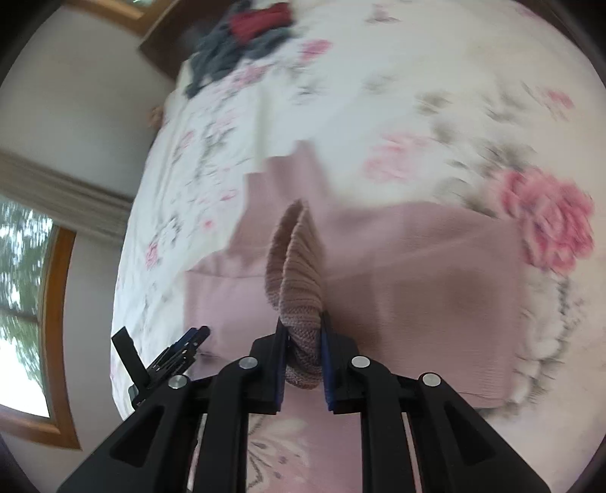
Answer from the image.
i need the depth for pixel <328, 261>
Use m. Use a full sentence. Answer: From the viewpoint of this photo, pixel <328, 261> is 0.254m away.
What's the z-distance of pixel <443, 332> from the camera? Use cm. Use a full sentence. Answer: Pixel <443, 332> lies at roughly 15.5cm from the camera.
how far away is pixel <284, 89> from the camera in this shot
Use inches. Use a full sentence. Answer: The estimated depth of pixel <284, 89> from the camera is 16.4in.
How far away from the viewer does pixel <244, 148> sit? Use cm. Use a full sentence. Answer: From the viewpoint of this photo, pixel <244, 148> is 43.5cm away.
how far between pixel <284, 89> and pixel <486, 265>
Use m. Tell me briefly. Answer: Straight-line distance, pixel <284, 89> to pixel <486, 265>: 0.506m.
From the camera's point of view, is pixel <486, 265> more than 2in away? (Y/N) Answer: Y
